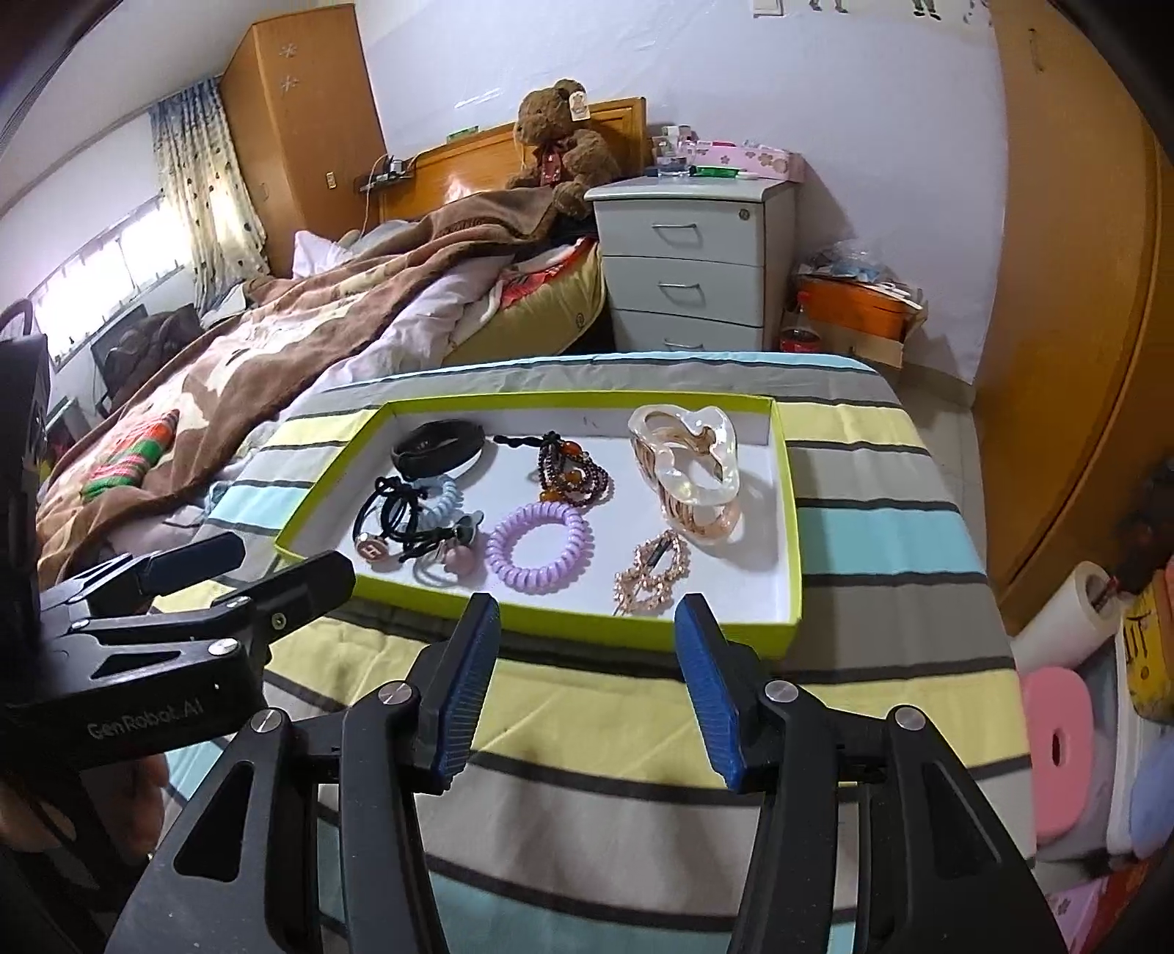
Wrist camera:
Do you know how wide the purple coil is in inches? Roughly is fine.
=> 2 inches
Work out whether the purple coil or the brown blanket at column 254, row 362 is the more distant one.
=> the brown blanket
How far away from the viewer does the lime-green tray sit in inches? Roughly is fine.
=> 8 inches
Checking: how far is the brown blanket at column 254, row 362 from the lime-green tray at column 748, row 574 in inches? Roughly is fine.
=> 37 inches
